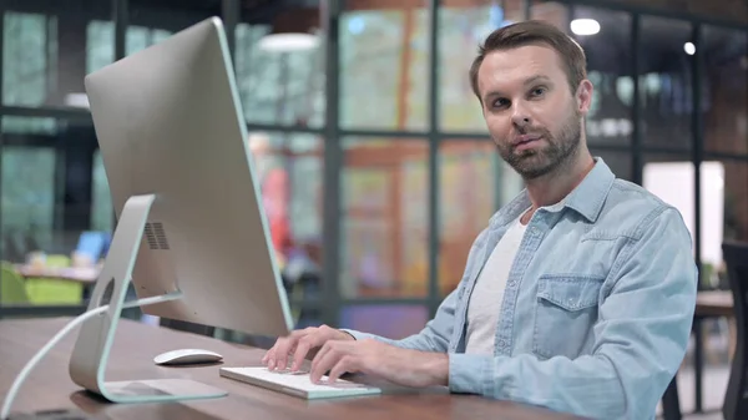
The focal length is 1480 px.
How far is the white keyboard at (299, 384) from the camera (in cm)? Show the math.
Edge pixels: (220, 368), (370, 395)
Physical span ≈ 21.9 cm
Span in the image = √((370 - 220)² + (395 - 368)²) = 152 px
Depth = focal length × physical span / span in the image = 1480 × 21.9 / 152 = 213.2 cm
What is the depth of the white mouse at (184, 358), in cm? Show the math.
Edge pixels: (153, 359), (222, 355)
Physical span ≈ 11.2 cm
Span in the image = √((222 - 153)² + (359 - 355)²) = 69 px
Depth = focal length × physical span / span in the image = 1480 × 11.2 / 69 = 240.2 cm
